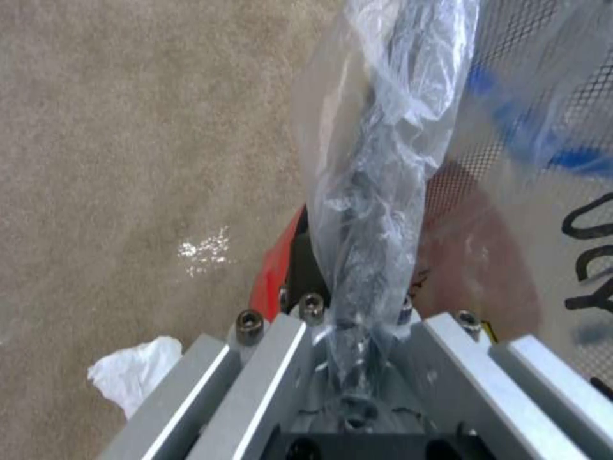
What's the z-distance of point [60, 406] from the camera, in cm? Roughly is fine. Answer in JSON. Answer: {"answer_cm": 34}
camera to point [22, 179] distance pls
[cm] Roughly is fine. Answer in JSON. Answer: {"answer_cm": 39}
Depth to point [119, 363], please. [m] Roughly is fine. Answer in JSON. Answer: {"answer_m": 0.34}
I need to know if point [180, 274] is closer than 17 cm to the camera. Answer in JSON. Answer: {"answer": false}
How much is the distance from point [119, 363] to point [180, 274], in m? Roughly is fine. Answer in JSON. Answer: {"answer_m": 0.10}
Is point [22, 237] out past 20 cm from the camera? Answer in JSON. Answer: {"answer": true}
